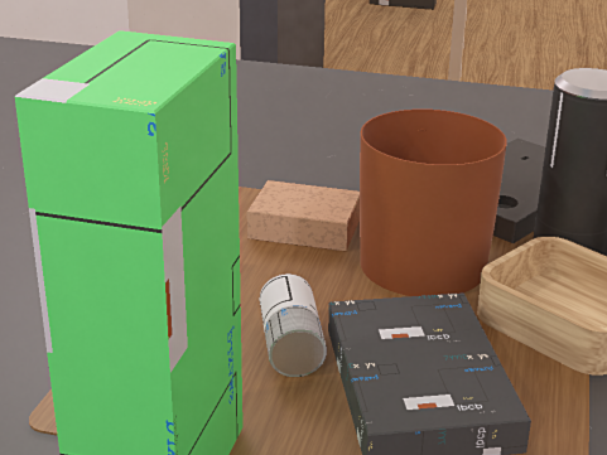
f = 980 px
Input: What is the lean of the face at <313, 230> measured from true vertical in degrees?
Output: 0°
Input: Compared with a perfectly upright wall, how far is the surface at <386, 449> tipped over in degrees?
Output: 0°
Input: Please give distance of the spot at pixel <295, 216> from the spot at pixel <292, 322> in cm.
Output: 15.0 cm
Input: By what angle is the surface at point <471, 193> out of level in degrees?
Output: 88°
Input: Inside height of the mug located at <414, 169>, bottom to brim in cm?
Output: 9.4 cm
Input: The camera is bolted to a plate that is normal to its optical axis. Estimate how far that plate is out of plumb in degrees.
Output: 28°
